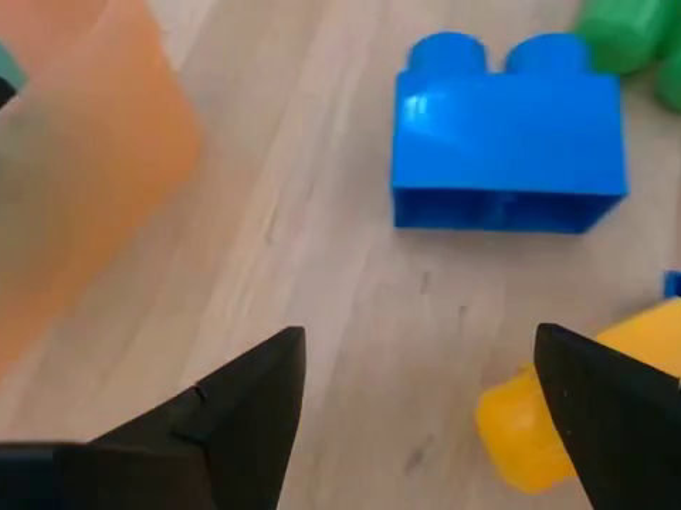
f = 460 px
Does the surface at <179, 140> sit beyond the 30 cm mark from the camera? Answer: No.
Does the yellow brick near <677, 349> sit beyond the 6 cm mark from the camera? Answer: Yes.
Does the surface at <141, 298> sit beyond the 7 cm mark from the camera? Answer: Yes.
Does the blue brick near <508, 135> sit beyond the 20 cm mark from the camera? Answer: No.
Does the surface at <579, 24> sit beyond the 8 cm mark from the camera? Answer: Yes.
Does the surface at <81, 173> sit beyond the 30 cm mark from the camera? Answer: No.
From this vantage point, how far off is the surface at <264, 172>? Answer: 17.3 cm.
